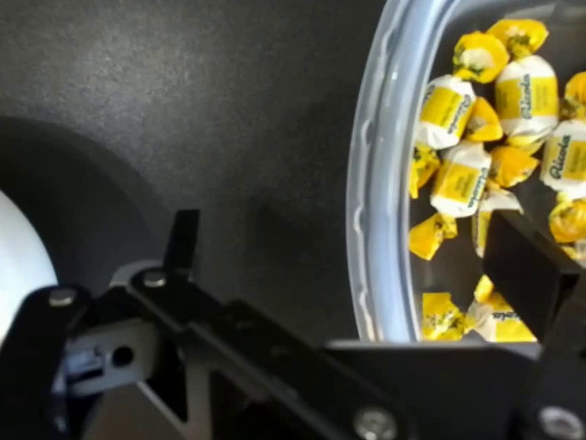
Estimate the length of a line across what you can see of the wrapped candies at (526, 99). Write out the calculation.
Actual size ≈ 4.4 cm
Edge pixels: (518, 20), (531, 143)
Size in pixels = √((531 - 518)² + (143 - 20)²) = 124 px
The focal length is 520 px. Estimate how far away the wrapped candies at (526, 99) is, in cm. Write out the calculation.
Depth = focal length · actual size / size in pixels = 520 · 4.4 / 124 = 18.5 cm
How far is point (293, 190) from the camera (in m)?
0.20
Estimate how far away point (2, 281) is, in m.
0.14
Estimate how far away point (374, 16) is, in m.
0.19
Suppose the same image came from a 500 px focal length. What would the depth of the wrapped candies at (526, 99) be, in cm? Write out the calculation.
Depth = focal length · actual size / size in pixels = 500 · 4.4 / 124 = 17.7 cm
